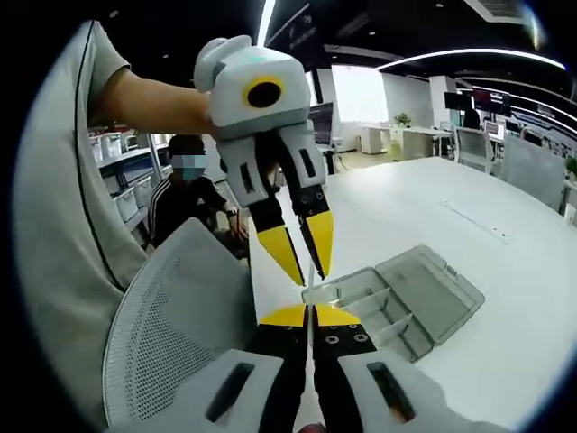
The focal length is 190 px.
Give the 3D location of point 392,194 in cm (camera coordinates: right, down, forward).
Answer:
(30.5, -8.7, 59.7)

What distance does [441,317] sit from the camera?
0.193 m

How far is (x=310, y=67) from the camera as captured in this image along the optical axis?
0.652 m

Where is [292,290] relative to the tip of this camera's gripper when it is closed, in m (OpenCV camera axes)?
(-0.030, 0.070, 0.191)

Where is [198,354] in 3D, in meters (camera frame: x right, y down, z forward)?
(-0.135, 0.174, 0.173)

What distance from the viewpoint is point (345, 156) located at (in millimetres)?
4383

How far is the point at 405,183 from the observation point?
2.184 ft

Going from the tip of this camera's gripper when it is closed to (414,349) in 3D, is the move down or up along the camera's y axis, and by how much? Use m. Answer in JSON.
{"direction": "down", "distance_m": 0.114}

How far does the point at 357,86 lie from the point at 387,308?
17.541 ft

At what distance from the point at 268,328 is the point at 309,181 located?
0.354 feet

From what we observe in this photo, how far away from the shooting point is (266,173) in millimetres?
154

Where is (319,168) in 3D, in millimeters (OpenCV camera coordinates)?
(13, -41, 149)

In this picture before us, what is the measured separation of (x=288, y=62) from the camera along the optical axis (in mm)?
88

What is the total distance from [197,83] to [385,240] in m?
0.421

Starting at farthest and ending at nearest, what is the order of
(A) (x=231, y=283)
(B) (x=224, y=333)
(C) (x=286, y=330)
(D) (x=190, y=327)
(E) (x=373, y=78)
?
(E) (x=373, y=78), (A) (x=231, y=283), (B) (x=224, y=333), (D) (x=190, y=327), (C) (x=286, y=330)

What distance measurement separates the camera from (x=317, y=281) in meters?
0.326

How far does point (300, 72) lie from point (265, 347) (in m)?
0.152

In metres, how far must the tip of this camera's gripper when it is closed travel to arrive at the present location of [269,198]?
0.081

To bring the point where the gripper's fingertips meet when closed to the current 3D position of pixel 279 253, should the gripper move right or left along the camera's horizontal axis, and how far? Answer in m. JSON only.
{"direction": "left", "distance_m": 0.028}

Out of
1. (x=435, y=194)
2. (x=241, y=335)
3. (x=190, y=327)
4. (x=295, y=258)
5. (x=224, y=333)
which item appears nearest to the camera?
(x=295, y=258)

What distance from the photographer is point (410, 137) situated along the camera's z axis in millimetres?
3132

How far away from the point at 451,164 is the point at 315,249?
3.865 ft

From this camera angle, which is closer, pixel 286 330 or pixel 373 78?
pixel 286 330

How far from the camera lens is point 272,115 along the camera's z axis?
0.403 ft

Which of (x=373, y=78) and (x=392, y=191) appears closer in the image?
(x=392, y=191)

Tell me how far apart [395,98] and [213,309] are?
5.975 m

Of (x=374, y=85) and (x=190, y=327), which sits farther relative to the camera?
(x=374, y=85)
